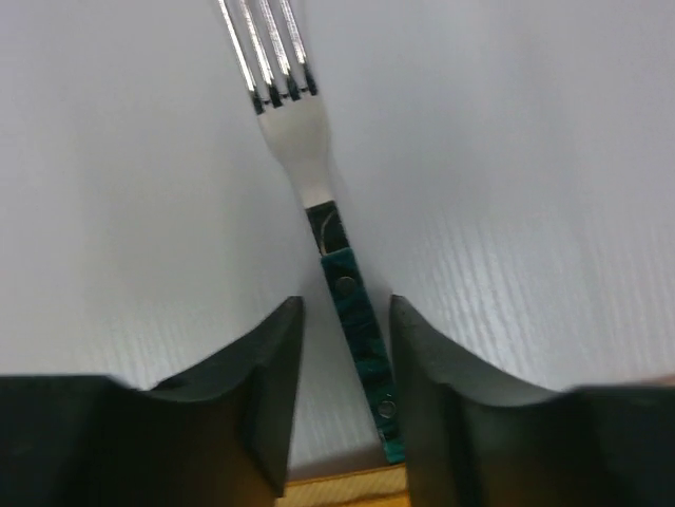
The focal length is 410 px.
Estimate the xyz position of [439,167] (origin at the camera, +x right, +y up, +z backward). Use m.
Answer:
(0.034, 0.030, -0.145)

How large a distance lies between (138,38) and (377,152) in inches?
3.64

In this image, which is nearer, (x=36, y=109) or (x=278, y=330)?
(x=278, y=330)

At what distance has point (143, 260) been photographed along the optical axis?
146mm

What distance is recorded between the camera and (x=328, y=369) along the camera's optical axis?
147 millimetres

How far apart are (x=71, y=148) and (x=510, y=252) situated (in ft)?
0.53

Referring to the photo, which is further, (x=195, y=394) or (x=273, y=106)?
(x=273, y=106)

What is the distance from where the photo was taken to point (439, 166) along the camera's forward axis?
0.475ft

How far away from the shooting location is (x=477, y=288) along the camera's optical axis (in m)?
0.15

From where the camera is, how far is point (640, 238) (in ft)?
0.48

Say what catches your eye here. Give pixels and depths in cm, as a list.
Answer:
- white dinner table [128, 158]: 14.4 cm
- fork [317, 180]: 14.4 cm
- orange Mickey Mouse placemat [338, 489]: 14.8 cm

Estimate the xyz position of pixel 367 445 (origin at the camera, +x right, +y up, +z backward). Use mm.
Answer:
(9, -69, -149)

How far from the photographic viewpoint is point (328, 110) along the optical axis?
144 millimetres

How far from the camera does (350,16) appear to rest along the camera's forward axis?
0.468 ft

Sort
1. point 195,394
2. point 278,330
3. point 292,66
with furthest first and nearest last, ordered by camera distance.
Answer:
point 292,66, point 278,330, point 195,394

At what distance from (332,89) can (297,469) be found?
0.448 ft

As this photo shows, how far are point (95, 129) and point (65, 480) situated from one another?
5.68 inches

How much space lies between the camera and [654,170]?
5.72 inches
